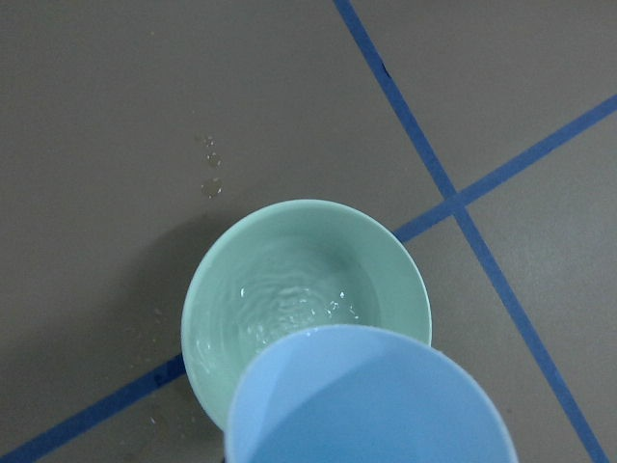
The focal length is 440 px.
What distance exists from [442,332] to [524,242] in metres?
0.084

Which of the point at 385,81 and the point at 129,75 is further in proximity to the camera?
the point at 385,81

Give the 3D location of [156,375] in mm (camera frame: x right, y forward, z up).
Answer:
(-81, 236, -77)

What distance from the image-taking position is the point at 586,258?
301 millimetres

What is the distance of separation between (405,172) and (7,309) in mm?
238

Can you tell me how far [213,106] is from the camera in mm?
268

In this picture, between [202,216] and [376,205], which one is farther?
[376,205]

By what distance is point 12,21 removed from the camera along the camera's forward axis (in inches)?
9.95

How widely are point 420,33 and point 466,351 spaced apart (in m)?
0.213

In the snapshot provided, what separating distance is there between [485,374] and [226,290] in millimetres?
167

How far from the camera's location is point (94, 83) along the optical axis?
256mm

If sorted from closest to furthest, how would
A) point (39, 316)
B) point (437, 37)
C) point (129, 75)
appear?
point (39, 316)
point (129, 75)
point (437, 37)

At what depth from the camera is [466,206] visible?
290 mm

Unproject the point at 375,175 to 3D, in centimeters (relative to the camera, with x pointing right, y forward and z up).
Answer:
(4.2, 28.1, 3.5)

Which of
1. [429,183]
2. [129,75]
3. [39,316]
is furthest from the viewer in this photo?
[429,183]

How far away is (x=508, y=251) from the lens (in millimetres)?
290

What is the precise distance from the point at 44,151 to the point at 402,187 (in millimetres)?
209

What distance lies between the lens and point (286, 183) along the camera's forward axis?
0.883 ft

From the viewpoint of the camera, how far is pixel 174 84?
26.5cm

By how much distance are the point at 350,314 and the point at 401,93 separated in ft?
0.493

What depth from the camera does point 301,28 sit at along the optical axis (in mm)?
288

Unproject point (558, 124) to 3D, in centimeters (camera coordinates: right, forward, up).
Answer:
(17.8, 31.5, 7.5)
